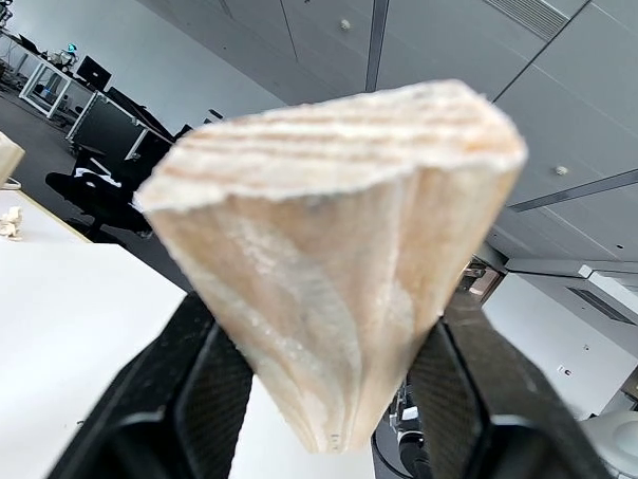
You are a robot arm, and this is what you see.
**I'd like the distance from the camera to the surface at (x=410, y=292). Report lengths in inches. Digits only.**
2.3

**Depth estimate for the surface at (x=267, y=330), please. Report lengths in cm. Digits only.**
6.4

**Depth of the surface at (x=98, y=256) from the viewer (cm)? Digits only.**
62.8

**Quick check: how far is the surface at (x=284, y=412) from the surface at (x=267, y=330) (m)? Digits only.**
0.044

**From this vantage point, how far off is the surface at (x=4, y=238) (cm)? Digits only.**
50.7

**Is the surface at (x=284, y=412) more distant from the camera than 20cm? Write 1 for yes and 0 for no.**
0

